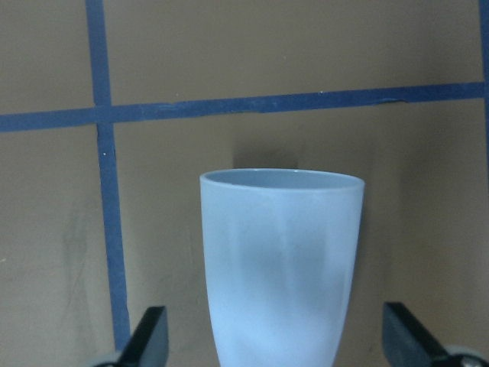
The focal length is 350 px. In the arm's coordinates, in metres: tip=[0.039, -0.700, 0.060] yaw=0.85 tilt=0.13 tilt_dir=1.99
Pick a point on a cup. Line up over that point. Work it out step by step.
Cup: at (280, 227)
Where the gripper would land: (272, 312)
Error right in the image ≈ 0.004 m
Error up in the image ≈ 0.039 m
Image right, in the arm's axes = (cos(yaw), sin(yaw)) = (cos(0.85), sin(0.85)) = (0.660, 0.751)
Image up, in the arm's axes = (-sin(yaw), cos(yaw)) = (-0.751, 0.660)
Move = error right × image right + error up × image up = 0.004 × (0.660, 0.751) + 0.039 × (-0.751, 0.660) = (-0.027, 0.029) m
Goal = tip + move = (0.039, -0.700) + (-0.027, 0.029) = (0.012, -0.671) m
Length of the move = √((-0.027)² + 0.029²) = 0.040 m
Lined up already (within 0.02 m)? 0.040 ≥ 0.02, so no
